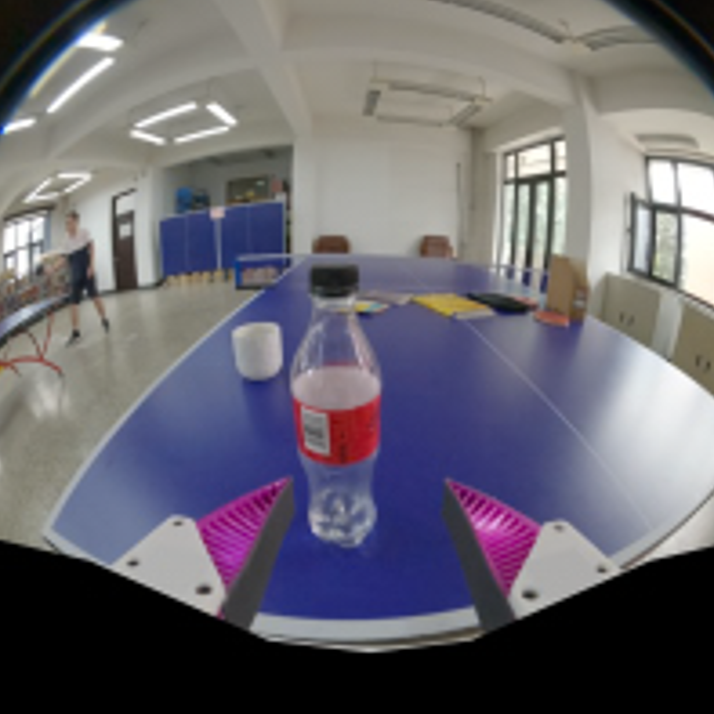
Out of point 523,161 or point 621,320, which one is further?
point 523,161

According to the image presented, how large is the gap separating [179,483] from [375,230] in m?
6.641

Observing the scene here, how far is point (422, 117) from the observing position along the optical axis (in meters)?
5.001

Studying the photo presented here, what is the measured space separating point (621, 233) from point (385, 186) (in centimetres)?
469.9

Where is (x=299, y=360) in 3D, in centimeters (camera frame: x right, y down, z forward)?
(-3.7, 0.2, 20.2)

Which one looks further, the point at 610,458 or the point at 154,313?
the point at 154,313

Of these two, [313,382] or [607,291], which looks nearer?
[313,382]

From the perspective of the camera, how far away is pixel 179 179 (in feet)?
21.934

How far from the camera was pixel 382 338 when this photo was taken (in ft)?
2.614

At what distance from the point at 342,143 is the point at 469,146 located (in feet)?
9.115

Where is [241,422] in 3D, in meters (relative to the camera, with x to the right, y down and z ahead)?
(-0.175, 0.097, 0.448)

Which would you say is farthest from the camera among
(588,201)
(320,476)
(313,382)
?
(588,201)

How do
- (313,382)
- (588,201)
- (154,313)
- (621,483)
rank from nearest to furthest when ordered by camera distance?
(313,382)
(621,483)
(588,201)
(154,313)

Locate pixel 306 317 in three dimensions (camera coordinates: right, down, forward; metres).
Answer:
(-0.159, -0.125, 0.983)

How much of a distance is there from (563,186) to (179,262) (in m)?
7.770

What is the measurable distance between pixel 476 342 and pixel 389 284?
81.8 centimetres

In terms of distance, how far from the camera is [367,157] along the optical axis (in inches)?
222.90

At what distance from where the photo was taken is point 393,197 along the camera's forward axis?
19.779 ft

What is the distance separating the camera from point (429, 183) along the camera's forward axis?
5.897 metres

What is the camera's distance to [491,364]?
2.147 ft

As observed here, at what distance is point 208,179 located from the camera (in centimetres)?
744.3

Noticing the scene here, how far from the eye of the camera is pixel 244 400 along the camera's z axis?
1.669 feet

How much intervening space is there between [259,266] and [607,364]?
1440 mm
